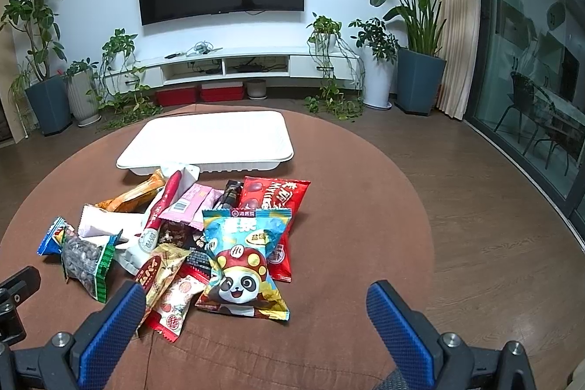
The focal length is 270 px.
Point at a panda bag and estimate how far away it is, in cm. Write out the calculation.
Pixel: (241, 237)
Endpoints: (242, 316), (245, 209)
Size in pixels = √((245 − 242)² + (316 − 209)²) = 107 px
Actual size ≈ 8.3 cm
Depth = focal length × actual size ÷ size in pixels = 270 × 8.3 ÷ 107 = 20.9 cm
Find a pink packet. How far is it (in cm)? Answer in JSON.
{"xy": [182, 211], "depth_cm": 25.0}
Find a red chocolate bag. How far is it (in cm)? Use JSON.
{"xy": [260, 193], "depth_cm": 26.1}
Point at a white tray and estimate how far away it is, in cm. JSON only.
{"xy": [233, 140], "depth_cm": 43.5}
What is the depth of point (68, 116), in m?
1.889
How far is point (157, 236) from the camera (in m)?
0.238
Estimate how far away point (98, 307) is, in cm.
20.4
